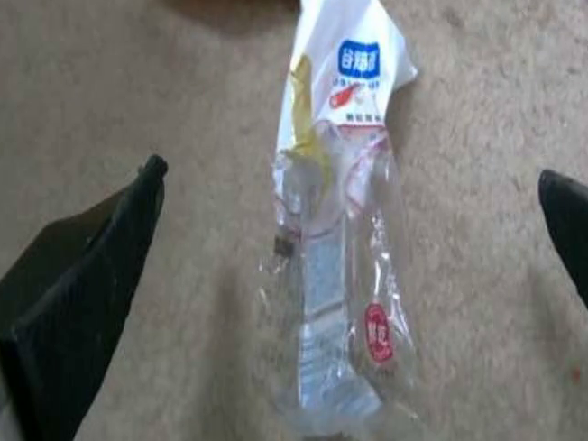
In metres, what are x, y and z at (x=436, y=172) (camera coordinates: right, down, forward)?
(0.055, -0.014, 0.166)

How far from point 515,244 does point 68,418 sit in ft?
0.463

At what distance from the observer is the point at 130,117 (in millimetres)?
185

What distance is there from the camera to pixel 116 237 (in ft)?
0.328

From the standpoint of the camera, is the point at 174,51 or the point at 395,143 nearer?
the point at 395,143

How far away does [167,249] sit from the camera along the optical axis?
16.2 centimetres

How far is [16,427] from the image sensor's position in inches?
2.83

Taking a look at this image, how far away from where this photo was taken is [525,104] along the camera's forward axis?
0.176 meters

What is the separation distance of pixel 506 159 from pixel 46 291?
0.156 m

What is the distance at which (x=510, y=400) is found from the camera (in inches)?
5.34

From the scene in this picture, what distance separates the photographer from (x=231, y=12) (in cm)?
20.4

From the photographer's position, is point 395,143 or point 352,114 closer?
point 352,114

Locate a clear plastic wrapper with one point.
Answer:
(338, 300)

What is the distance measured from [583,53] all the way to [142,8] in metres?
0.202

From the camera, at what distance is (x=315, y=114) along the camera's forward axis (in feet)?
0.484

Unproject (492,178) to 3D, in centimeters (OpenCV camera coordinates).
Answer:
(7.6, -1.2, 16.5)

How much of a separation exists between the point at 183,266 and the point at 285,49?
0.276 ft

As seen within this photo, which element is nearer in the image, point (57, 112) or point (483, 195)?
point (483, 195)
